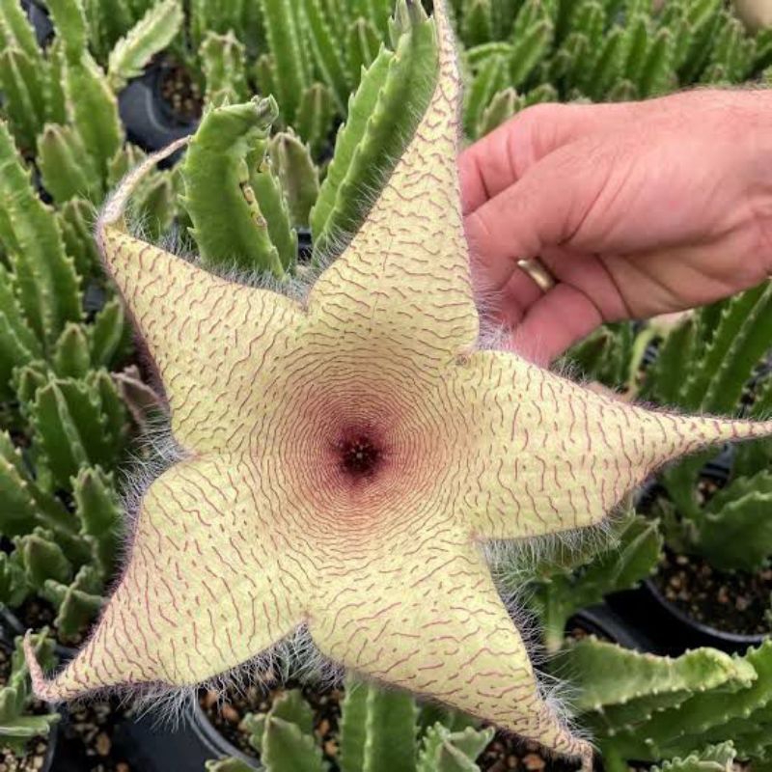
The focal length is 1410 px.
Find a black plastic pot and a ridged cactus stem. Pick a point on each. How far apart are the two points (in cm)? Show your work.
Black plastic pot: at (674, 623), depth ≈ 88.2 cm
Ridged cactus stem: at (231, 188), depth ≈ 62.0 cm
Difference across the image ≈ 34.1 cm
Depth difference = 88.2 - 62.0 = 26.2 cm
Distance = √(difference across the image² + depth difference²) = √(34.1² + 26.2²) = 43.0 cm
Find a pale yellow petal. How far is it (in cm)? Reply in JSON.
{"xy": [199, 331], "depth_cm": 56.6}
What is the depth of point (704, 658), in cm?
67.3
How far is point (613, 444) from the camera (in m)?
0.543
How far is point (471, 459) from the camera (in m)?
0.577
